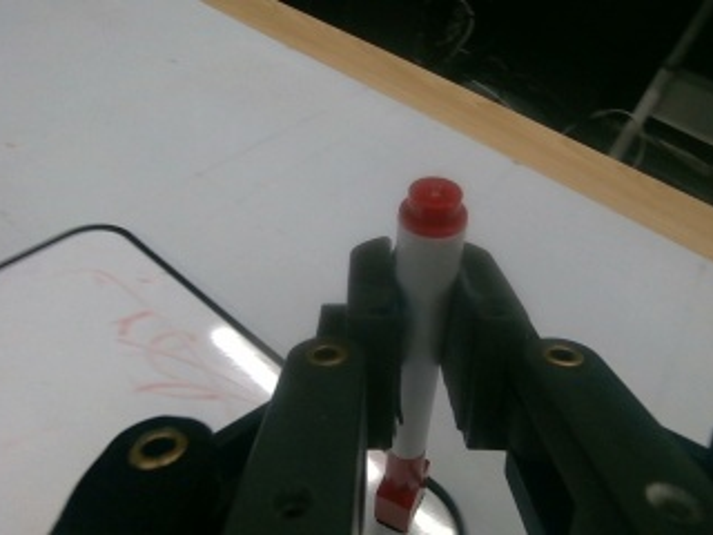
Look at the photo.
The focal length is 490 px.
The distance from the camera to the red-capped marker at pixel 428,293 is 8.7 cm.
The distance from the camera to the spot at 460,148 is 31.1 cm.
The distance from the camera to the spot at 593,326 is 22.0 cm.
